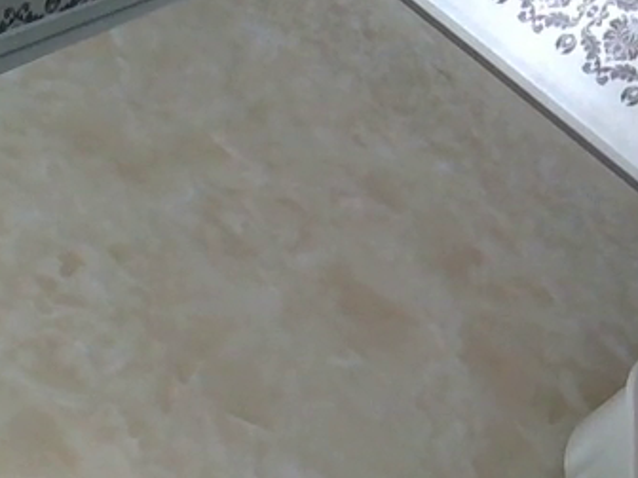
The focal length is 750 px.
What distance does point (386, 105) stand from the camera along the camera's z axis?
0.500m

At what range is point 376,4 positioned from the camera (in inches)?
22.69

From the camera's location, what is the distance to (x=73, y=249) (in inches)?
13.03

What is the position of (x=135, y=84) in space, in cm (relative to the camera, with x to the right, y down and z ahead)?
(-10.1, -8.5, 41.6)

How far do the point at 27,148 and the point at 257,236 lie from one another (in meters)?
0.120

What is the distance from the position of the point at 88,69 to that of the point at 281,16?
0.518ft

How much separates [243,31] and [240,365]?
247 mm

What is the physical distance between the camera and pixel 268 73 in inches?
18.56

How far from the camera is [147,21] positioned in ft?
1.486

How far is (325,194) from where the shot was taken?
1.386ft

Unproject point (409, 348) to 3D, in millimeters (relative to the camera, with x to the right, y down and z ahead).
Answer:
(45, 55, 377)

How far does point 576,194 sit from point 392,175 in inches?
5.90

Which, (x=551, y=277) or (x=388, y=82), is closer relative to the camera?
(x=551, y=277)

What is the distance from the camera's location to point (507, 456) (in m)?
0.360

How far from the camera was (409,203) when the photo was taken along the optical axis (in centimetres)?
44.7

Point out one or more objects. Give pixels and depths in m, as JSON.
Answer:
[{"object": "bare desk", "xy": [152, 321], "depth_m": 0.325}]

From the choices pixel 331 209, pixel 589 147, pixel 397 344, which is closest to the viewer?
pixel 397 344

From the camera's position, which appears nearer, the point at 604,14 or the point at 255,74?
the point at 255,74
